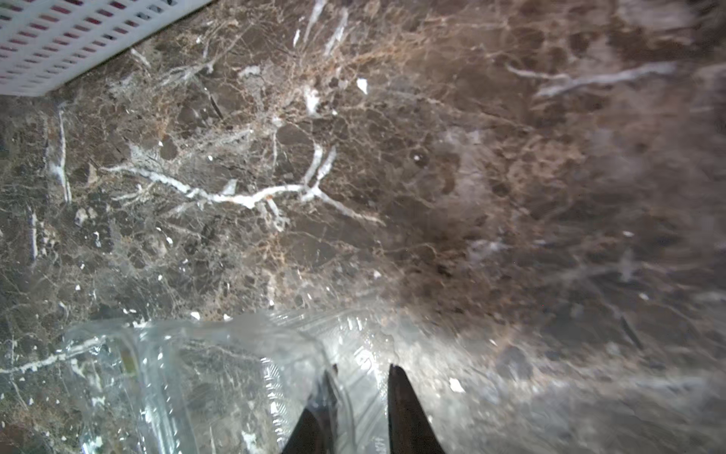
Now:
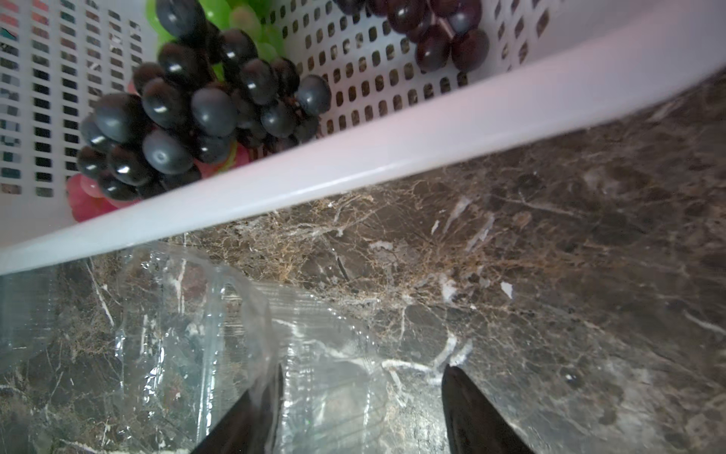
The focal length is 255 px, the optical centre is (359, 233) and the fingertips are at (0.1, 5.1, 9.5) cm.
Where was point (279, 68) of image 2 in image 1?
out of view
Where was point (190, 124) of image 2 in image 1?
out of view
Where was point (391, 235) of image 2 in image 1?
[257, 57]
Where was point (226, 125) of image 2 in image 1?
out of view
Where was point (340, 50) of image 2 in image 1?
out of view
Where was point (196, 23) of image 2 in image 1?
out of view
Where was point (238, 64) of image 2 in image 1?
out of view
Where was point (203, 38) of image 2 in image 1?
out of view
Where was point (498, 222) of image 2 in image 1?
[351, 16]
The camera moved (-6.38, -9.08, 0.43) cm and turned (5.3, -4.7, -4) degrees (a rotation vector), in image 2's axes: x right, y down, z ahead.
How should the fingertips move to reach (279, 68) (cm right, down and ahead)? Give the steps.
Same point in image 1: out of view, so can't triangulate
Estimated depth ≈ 13.4 cm
Right of the camera ≈ -4.2 cm
Down from the camera ≈ -8.1 cm
From the fingertips = (right, down, depth) - fingertips = (-4.2, -8.1, 13.4) - (0.1, 5.1, 9.5) = (-4.3, -13.2, 3.9) cm
Between the fingers? no
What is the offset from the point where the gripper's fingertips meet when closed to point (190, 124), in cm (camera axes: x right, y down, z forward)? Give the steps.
Same point in image 1: out of view, so can't triangulate
Estimated depth ≈ 11.4 cm
Right of the camera ≈ -7.6 cm
Down from the camera ≈ -4.6 cm
From the fingertips = (right, down, depth) - fingertips = (-7.6, -4.6, 11.4) - (0.1, 5.1, 9.5) = (-7.7, -9.7, 1.9) cm
Between the fingers? no
